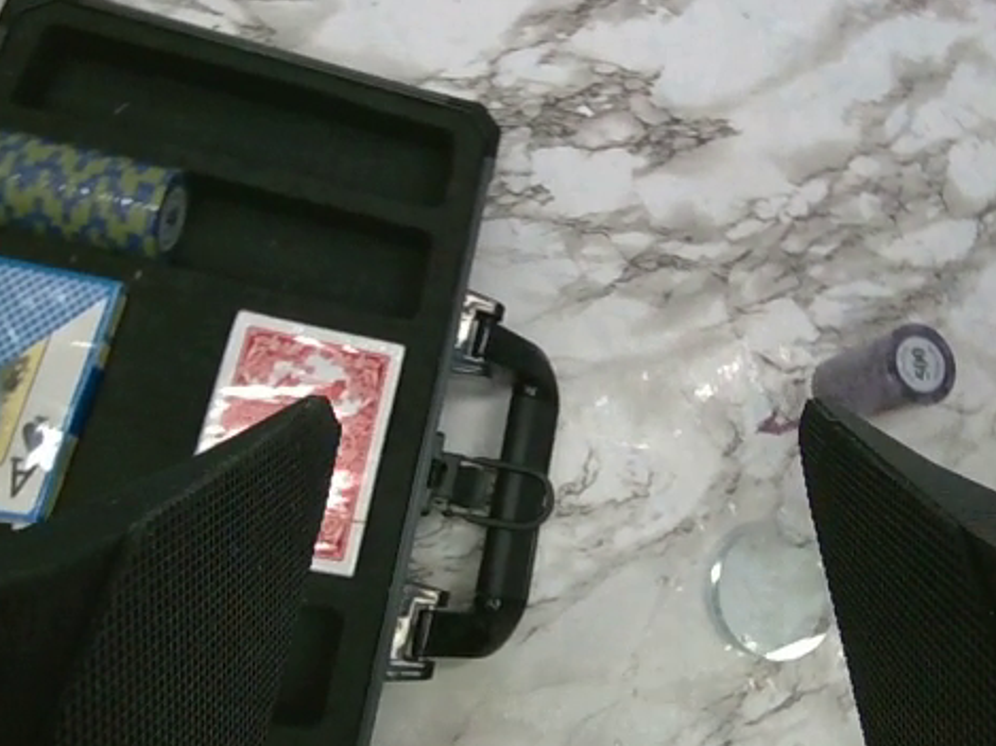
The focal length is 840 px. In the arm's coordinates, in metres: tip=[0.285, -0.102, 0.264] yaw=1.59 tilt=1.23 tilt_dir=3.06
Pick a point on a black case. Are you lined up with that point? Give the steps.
Black case: pixel (334, 179)
Going straight down, the gripper lands at: (442, 531)
Gap right in the image ~ -0.061 m
Gap up in the image ~ 0.150 m
Image right, in the arm's axes = (cos(yaw), sin(yaw)) = (cos(1.59), sin(1.59)) = (-0.019, 1.000)
Image up, in the arm's axes = (-sin(yaw), cos(yaw)) = (-1.000, -0.019)
Move = gap right * image right + gap up * image up = -0.061 * (-0.019, 1.000) + 0.150 * (-1.000, -0.019) = (-0.149, -0.064) m
Goal = tip + move = (0.285, -0.102) + (-0.149, -0.064) = (0.136, -0.166) m
Distance to move = sqrt((-0.149)**2 + (-0.064)**2) = 0.162 m
Lined up (within 0.02 m)? 0.162 >= 0.02, so no
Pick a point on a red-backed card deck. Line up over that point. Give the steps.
Red-backed card deck: pixel (279, 364)
Going straight down, the gripper lands at: (442, 531)
Gap right in the image ~ -0.071 m
Gap up in the image ~ 0.056 m
Image right, in the arm's axes = (cos(yaw), sin(yaw)) = (cos(1.59), sin(1.59)) = (-0.019, 1.000)
Image up, in the arm's axes = (-sin(yaw), cos(yaw)) = (-1.000, -0.019)
Move = gap right * image right + gap up * image up = -0.071 * (-0.019, 1.000) + 0.056 * (-1.000, -0.019) = (-0.055, -0.072) m
Goal = tip + move = (0.285, -0.102) + (-0.055, -0.072) = (0.230, -0.174) m
Distance to move = sqrt((-0.055)**2 + (-0.072)**2) = 0.091 m
Lined up before moving (within 0.02 m)? 0.091 >= 0.02, so no
